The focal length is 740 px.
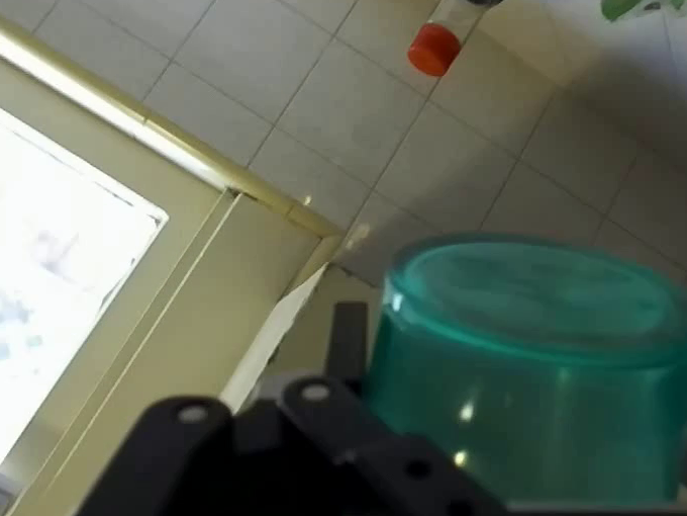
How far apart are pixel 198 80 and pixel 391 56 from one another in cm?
17.8

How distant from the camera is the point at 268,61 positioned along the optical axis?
0.669m

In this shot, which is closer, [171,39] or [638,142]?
[171,39]

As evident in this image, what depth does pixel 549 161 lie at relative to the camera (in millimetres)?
709

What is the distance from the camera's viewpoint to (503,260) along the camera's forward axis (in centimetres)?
17.6

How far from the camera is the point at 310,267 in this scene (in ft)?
2.123

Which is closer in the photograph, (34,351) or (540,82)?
(34,351)

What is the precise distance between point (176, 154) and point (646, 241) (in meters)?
0.455

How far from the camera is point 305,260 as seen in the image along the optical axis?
0.650m

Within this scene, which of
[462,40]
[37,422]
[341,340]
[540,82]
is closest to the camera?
[341,340]

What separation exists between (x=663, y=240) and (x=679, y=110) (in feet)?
0.439

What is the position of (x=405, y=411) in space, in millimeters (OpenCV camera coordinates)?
(13, 31, 148)

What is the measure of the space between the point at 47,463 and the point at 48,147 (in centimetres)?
27.3

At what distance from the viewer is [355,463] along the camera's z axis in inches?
3.75

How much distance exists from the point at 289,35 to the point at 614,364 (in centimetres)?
59.0

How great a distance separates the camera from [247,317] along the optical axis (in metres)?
0.636

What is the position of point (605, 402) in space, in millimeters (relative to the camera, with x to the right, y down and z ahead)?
(50, 27, 138)

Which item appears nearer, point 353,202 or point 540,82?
point 353,202

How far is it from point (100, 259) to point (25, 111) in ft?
0.470

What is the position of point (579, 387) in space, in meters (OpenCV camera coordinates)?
(0.045, 0.024, 0.138)

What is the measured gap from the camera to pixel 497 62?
2.334ft

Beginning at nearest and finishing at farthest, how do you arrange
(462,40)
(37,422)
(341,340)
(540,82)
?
(341,340), (462,40), (37,422), (540,82)

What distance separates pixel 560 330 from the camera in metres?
0.145
